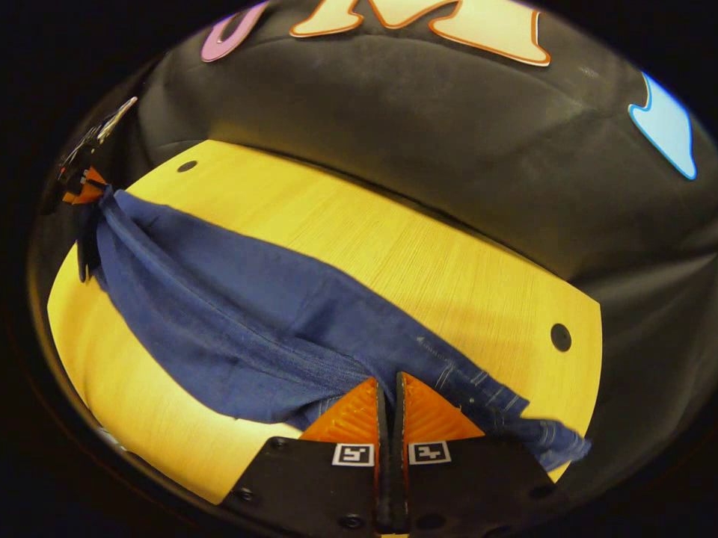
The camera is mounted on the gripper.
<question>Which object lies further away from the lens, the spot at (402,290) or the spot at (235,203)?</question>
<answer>The spot at (235,203).</answer>
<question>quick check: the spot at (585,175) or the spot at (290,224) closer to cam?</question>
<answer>The spot at (585,175).</answer>
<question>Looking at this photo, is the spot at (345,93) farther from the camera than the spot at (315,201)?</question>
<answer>No.</answer>
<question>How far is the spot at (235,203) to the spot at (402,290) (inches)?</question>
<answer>About 11.6 inches.</answer>
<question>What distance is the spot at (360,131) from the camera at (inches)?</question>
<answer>About 11.2 inches.</answer>
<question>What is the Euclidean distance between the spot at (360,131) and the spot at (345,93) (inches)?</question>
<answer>About 2.7 inches.</answer>
